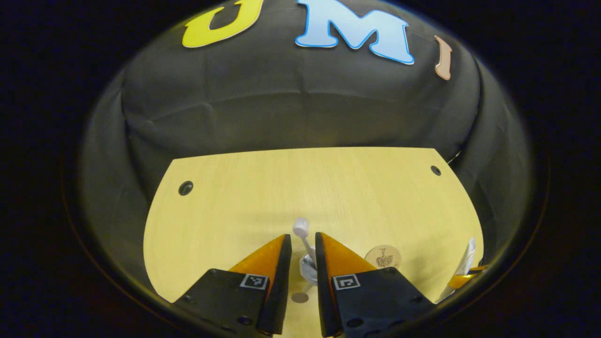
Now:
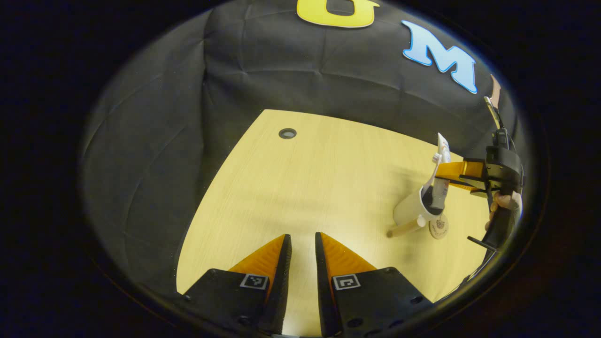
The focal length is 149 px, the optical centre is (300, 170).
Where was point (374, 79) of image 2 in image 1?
[265, 90]
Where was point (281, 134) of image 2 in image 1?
[180, 190]
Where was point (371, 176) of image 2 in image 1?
[267, 225]
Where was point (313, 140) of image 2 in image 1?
[209, 189]
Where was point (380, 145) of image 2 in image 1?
[286, 174]
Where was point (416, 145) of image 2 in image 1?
[345, 156]
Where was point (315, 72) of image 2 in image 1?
[202, 105]
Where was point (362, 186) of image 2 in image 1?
[254, 240]
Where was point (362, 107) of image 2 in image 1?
[263, 129]
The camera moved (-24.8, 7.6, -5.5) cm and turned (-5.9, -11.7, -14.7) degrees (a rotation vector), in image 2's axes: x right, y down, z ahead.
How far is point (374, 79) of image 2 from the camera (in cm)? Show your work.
In image 1: (265, 90)
Lens distortion: too large to triangulate
Depth ≈ 43.8 cm
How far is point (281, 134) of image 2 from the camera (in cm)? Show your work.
In image 1: (180, 190)
Lens distortion: too large to triangulate
Depth ≈ 51.4 cm
